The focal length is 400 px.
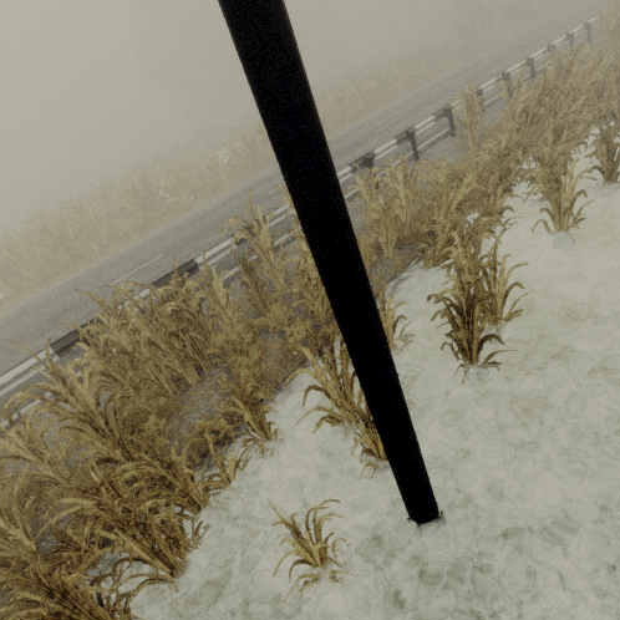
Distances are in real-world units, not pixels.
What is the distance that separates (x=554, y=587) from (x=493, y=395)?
2.16 meters

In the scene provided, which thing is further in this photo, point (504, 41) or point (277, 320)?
point (504, 41)

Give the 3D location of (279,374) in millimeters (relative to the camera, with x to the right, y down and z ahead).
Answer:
(-450, 964, 6091)

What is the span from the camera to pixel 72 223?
16.2 metres

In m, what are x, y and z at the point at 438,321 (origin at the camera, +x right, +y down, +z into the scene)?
(2.19, 0.19, 6.64)

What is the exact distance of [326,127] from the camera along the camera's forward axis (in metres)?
21.8

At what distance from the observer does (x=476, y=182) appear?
7.72 metres

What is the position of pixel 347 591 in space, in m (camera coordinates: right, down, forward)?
(0.37, 2.65, 3.82)

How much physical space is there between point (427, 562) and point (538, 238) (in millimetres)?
6524

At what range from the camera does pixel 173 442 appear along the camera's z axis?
552 centimetres

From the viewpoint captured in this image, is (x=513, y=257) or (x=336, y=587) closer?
(x=336, y=587)

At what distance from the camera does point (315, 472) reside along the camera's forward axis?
16.4ft

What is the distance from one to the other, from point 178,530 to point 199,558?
0.62 metres

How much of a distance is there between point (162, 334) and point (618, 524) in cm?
564

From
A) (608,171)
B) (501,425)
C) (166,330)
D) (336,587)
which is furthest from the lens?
(608,171)

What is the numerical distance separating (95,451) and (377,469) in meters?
3.03

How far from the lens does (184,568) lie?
167 inches

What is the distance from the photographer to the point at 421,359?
6038 mm

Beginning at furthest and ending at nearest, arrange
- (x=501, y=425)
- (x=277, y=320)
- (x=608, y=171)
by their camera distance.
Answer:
(x=608, y=171) > (x=277, y=320) > (x=501, y=425)

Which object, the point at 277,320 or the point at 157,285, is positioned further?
the point at 157,285
